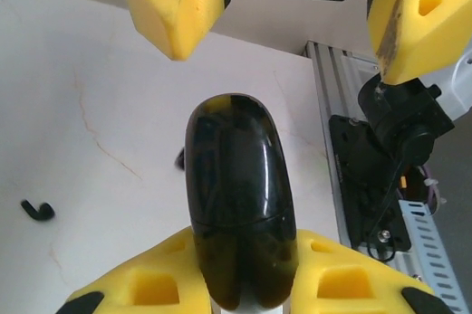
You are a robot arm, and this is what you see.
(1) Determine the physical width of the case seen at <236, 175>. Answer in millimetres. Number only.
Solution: 20
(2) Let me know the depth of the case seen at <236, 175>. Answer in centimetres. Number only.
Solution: 6.6
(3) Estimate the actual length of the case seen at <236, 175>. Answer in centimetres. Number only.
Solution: 4.4
